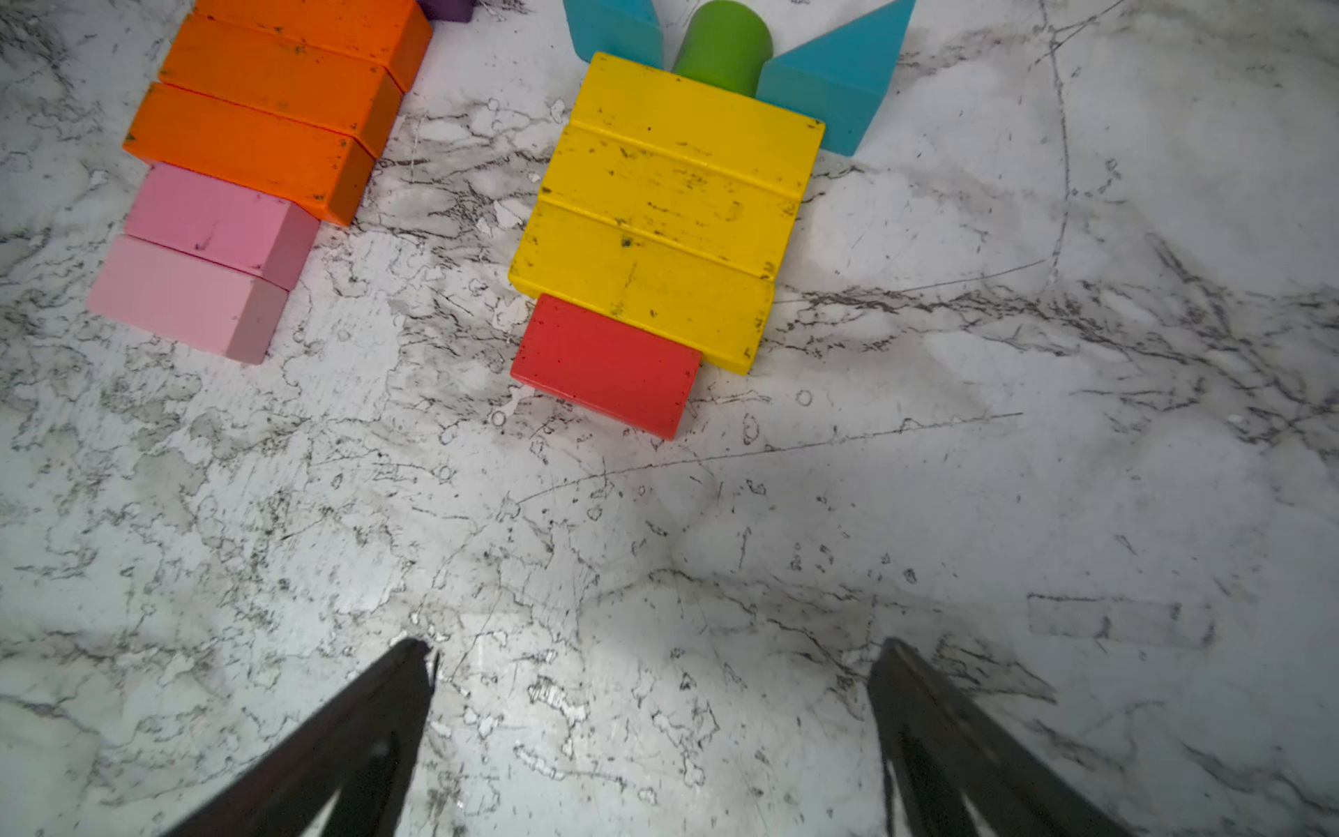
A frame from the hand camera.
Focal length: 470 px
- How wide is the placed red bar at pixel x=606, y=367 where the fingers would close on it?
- about 3.0 cm
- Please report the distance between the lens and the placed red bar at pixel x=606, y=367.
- about 16.1 cm
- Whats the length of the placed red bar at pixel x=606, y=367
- about 6.0 cm
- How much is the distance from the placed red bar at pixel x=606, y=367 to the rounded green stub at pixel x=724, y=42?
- about 12.3 cm
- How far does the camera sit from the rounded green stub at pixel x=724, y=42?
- about 17.5 cm
